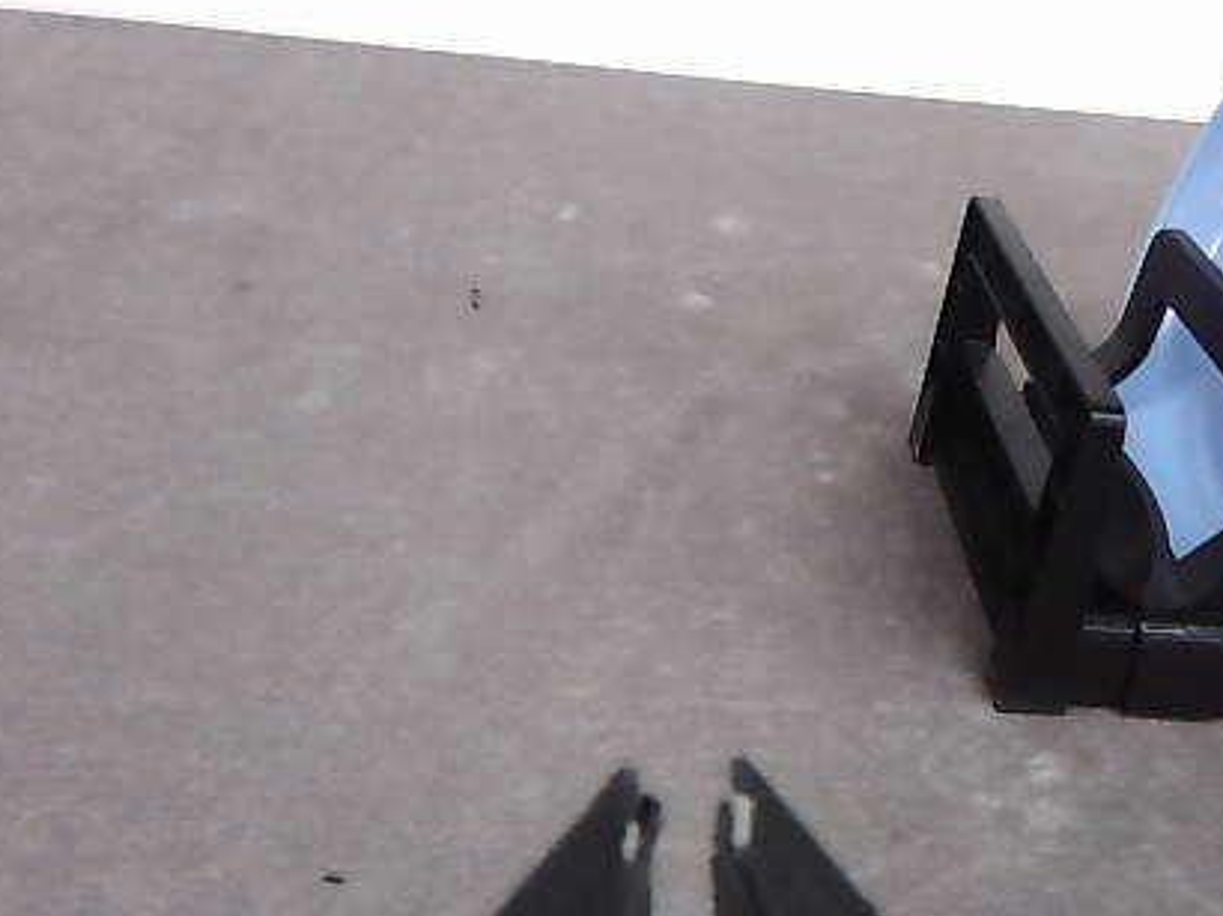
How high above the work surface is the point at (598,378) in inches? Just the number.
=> 0
